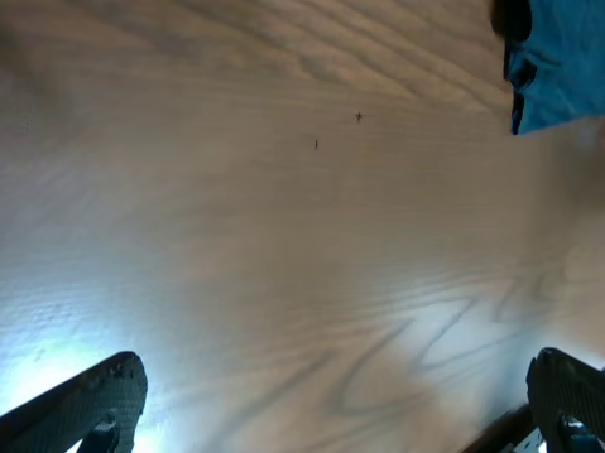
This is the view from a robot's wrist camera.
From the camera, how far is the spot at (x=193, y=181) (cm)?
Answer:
I'd estimate 20.9 centimetres.
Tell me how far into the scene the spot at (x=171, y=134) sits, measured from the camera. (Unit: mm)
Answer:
Depth: 198 millimetres.
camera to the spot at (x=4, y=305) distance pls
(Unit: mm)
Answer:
I'd estimate 174 millimetres.
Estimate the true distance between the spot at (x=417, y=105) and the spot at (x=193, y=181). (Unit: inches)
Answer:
That's roughly 6.9 inches.
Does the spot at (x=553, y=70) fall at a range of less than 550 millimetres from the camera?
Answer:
Yes
